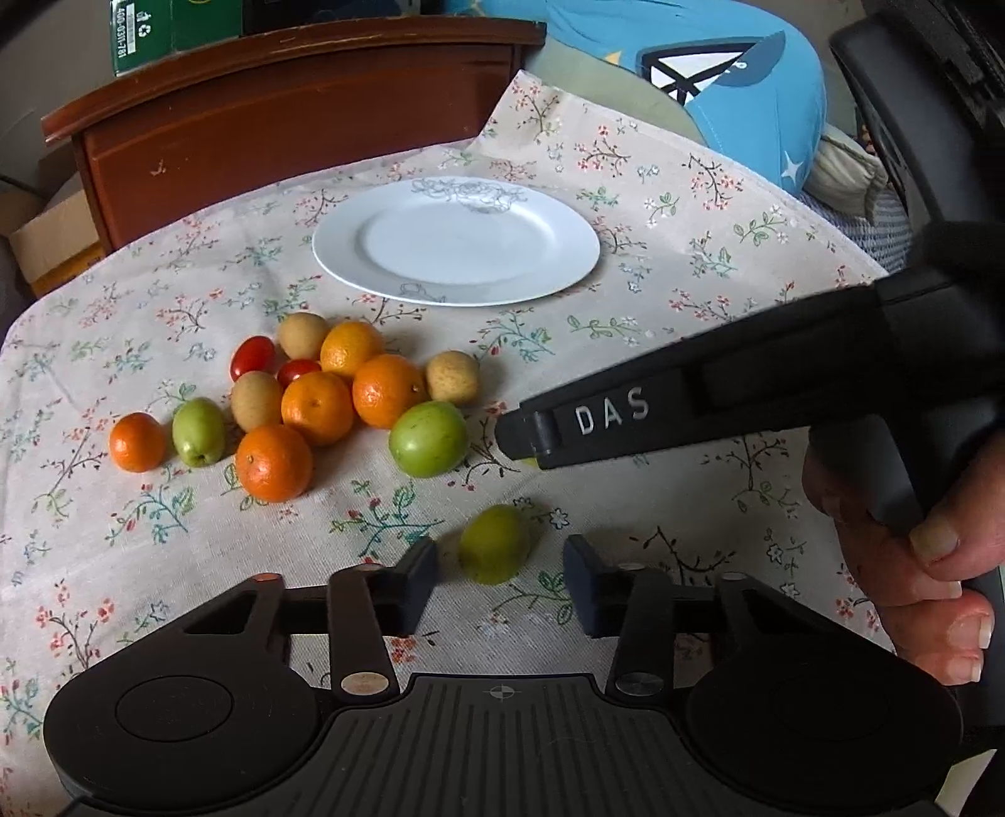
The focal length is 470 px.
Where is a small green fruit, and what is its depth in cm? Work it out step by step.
Location: (495, 552)
Edge pixels: (466, 575), (523, 518)
Span in pixels = sqrt((523 - 466)**2 + (575 - 518)**2) = 81 px
Physical span ~ 2.8 cm
Distance from the camera = focal length * physical span / span in pixels = 470 * 2.8 / 81 = 16.2 cm
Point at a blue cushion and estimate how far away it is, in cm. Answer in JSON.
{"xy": [722, 82], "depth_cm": 26.0}
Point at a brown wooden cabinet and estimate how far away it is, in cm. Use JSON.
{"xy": [296, 126], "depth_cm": 32.8}
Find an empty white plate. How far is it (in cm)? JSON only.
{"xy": [456, 249], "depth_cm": 31.1}
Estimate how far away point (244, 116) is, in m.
0.290
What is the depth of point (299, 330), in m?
0.220
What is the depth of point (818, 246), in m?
0.281
